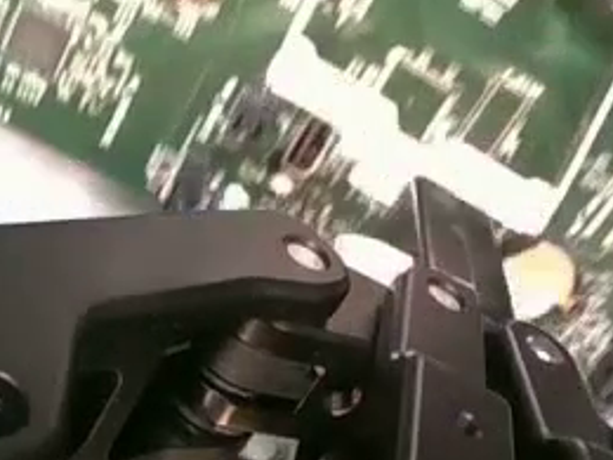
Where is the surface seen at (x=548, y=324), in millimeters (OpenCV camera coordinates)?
(61, 24, 229)

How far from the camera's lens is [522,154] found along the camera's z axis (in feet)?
0.683

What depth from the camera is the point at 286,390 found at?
0.108 meters

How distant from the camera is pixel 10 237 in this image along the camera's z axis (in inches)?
3.44

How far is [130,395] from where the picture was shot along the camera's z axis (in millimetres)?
96

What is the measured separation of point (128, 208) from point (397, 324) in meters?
0.138

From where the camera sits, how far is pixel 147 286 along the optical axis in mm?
90

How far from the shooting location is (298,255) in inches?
4.31

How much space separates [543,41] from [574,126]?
0.069ft

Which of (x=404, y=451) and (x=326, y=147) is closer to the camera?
(x=404, y=451)

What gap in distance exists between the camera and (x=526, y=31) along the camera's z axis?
0.642 ft

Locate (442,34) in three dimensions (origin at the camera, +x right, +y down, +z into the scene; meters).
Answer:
(0.029, -0.041, 0.197)

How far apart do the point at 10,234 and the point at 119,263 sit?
10 millimetres

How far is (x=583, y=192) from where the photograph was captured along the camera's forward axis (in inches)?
8.33

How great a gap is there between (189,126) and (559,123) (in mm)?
82

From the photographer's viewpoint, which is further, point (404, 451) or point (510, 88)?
point (510, 88)

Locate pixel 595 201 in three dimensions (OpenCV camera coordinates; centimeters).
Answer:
(6.8, -0.7, 21.3)

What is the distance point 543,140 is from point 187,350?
128 millimetres

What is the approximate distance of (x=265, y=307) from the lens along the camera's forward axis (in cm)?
10.1

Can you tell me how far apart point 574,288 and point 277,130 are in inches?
3.13
